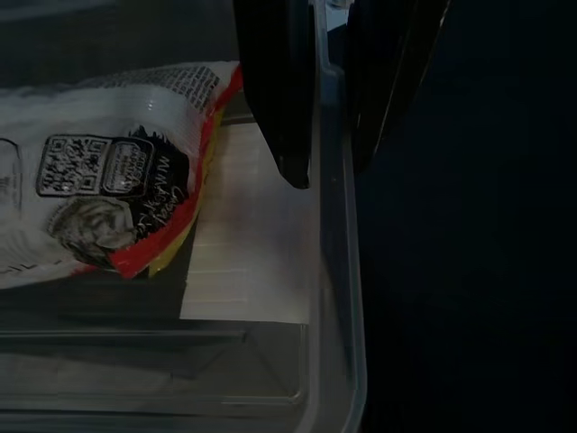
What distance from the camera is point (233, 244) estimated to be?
151 mm

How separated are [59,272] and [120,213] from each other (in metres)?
0.043

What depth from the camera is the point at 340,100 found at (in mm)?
81

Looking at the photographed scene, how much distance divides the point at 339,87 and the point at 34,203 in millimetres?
102

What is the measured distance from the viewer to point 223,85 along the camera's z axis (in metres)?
0.141

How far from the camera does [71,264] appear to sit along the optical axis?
0.126 m

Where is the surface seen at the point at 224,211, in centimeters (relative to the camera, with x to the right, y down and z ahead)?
(-2.7, 0.0, 15.0)

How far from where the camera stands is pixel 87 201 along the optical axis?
11.3 cm

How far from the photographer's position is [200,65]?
5.68 inches

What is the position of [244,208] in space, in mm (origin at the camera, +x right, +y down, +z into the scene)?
(-18, -1, 151)

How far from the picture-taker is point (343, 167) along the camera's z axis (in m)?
0.081

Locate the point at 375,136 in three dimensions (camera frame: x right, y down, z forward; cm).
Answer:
(1.9, -1.6, 7.8)

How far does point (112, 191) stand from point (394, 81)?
0.086 metres

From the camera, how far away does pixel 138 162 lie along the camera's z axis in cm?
11.4

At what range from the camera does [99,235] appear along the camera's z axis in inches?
4.48
